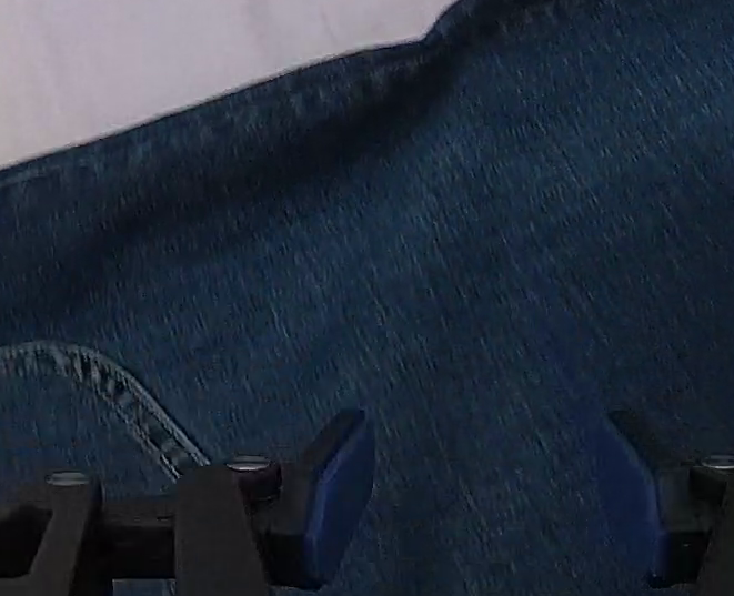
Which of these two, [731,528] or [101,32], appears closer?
[731,528]

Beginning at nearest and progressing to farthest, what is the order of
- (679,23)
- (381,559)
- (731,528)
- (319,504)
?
(731,528)
(319,504)
(381,559)
(679,23)

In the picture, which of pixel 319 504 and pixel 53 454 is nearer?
pixel 319 504

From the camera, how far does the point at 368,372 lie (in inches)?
8.03

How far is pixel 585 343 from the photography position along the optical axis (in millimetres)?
205

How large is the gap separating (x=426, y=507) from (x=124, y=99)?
158 millimetres

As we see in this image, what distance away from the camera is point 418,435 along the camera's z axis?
0.200 m

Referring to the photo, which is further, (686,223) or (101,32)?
(101,32)

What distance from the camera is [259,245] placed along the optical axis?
21.5 cm

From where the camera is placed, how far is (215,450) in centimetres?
19.9

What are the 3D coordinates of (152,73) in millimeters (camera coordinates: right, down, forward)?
(-72, -72, 261)

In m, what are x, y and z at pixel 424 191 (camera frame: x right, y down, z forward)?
(0.015, -0.027, 0.213)

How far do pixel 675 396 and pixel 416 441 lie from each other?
0.065 metres

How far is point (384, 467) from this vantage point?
19.8 cm

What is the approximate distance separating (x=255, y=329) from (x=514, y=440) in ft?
0.227

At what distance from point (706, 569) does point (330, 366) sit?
0.137 meters

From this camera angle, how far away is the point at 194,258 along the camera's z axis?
21.5cm

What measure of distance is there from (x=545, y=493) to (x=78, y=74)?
198mm

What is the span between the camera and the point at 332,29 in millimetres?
262

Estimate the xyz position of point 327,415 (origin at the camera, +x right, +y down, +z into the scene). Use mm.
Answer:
(-10, 28, 201)

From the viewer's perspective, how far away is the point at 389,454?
7.81 inches

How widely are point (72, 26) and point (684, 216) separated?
21.4cm

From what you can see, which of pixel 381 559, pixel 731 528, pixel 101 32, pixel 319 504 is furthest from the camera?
pixel 101 32
